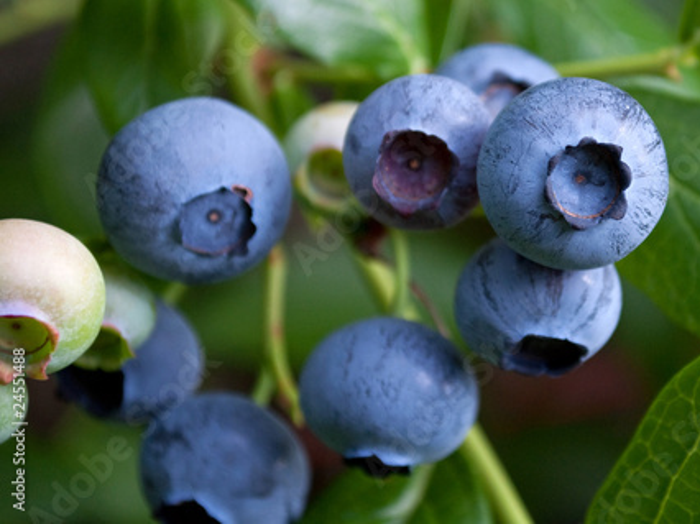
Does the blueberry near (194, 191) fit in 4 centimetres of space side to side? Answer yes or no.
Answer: yes
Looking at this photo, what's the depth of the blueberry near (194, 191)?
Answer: 11.4 centimetres
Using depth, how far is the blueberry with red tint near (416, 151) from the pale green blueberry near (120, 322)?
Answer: 2.8 centimetres
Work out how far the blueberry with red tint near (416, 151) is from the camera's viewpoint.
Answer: 11.5 centimetres
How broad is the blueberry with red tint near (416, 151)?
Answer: 1.2 centimetres
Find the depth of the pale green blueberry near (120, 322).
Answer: 11.9 centimetres
